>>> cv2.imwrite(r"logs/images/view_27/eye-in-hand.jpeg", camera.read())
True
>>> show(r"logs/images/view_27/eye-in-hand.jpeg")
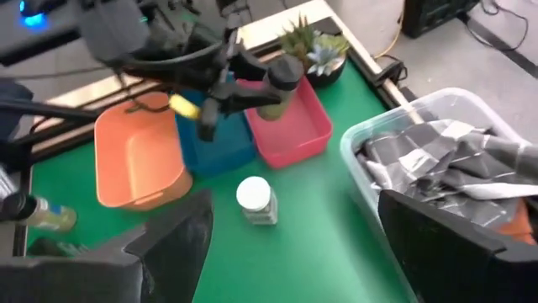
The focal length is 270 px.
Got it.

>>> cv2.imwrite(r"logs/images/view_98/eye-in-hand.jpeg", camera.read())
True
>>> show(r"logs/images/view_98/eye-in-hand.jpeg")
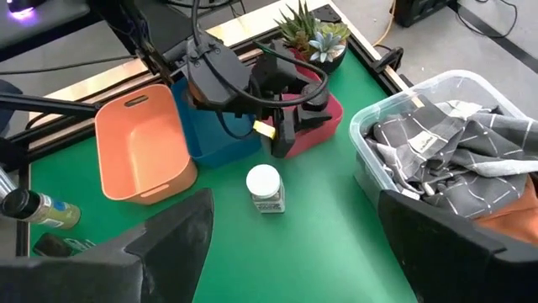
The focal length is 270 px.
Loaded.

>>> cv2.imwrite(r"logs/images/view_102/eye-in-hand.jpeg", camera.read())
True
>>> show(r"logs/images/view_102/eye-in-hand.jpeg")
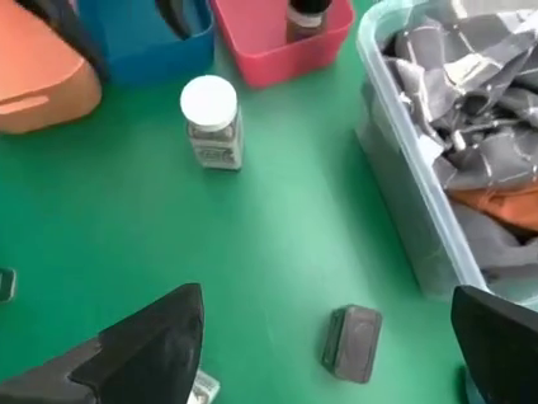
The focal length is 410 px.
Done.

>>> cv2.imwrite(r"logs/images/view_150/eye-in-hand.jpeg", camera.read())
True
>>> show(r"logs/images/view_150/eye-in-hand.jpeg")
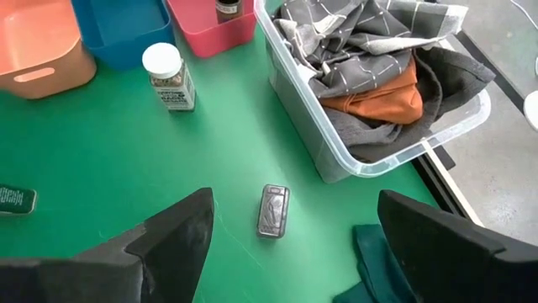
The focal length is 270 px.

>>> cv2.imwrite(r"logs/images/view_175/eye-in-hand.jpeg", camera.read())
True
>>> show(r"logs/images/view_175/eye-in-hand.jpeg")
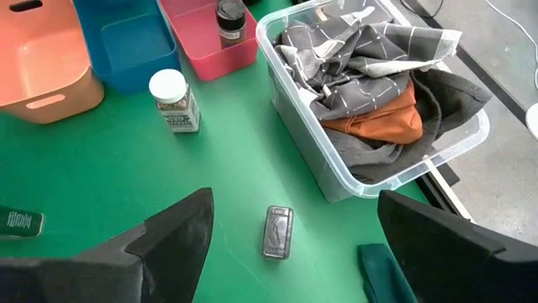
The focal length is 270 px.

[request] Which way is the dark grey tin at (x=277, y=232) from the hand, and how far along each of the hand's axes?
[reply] Left 0.4 cm / down 13.7 cm / forward 16.4 cm
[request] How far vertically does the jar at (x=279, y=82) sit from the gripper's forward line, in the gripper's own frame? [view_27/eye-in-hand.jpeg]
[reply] Up 1.7 cm
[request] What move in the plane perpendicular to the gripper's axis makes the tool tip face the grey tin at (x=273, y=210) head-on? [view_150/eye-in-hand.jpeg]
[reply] Left 0.9 cm / down 11.3 cm
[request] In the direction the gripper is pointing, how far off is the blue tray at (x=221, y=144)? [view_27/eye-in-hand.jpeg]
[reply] About 41.5 cm
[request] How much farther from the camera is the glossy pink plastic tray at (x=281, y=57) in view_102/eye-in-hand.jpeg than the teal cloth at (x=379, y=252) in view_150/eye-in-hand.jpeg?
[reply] 6.2 cm
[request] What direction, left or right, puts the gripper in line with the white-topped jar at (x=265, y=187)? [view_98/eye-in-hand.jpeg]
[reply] Left
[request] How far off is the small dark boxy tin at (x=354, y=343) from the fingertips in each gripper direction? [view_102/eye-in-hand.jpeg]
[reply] Right 3.9 cm / down 14.0 cm / forward 17.5 cm
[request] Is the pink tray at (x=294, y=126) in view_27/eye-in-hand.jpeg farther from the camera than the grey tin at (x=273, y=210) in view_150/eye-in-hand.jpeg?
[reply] Yep
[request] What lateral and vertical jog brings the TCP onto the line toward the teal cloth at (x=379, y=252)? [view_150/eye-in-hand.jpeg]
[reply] Right 13.1 cm / down 19.2 cm
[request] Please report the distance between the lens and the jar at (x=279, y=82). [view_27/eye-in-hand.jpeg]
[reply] About 34.8 cm
